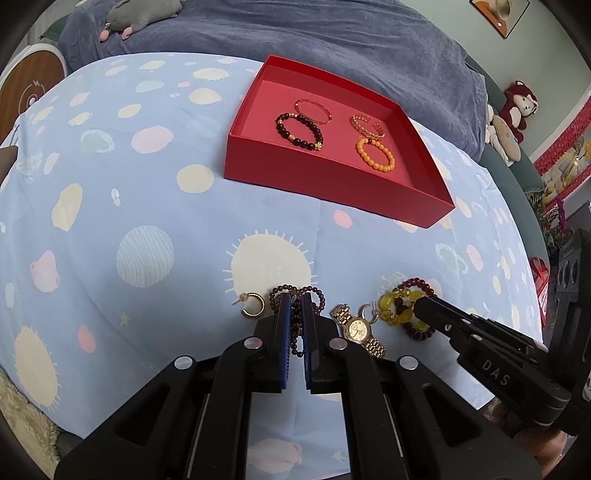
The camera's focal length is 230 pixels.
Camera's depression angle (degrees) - 57 deg
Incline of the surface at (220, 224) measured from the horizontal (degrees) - 0 deg
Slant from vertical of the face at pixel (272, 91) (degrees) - 89 deg
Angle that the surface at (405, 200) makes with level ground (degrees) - 89 deg
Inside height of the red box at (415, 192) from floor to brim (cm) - 4.8cm
